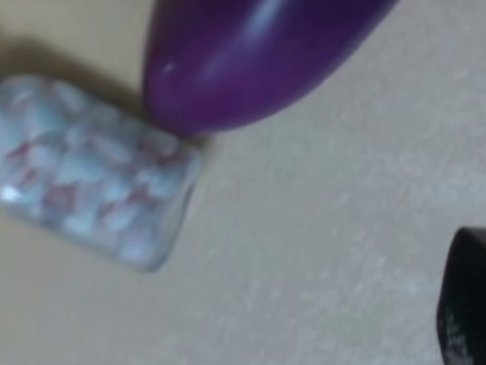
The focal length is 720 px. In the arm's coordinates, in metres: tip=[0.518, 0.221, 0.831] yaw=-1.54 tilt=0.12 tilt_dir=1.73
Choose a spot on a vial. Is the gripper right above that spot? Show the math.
Vial: at (57, 168)
Spot straight below the gripper: (218, 121)
Gap right in the image ≈ -0.041 m
Gap up in the image ≈ -0.015 m
Image right, in the arm's axes = (cos(yaw), sin(yaw)) = (cos(-1.54), sin(-1.54)) = (0.031, -1.000)
Image up, in the arm's axes = (-sin(yaw), cos(yaw)) = (1.000, 0.031)
Move = gap right · image right + gap up · image up = -0.041 · (0.031, -1.000) + (-0.015) · (1.000, 0.031) = (-0.016, 0.041) m
Target = tip + move = (0.518, 0.221) + (-0.016, 0.041) = (0.502, 0.262) m
Length of the move = √((-0.016)² + 0.041²) = 0.044 m
Lined up (within 0.02 m)? 0.044 ≥ 0.02, so no
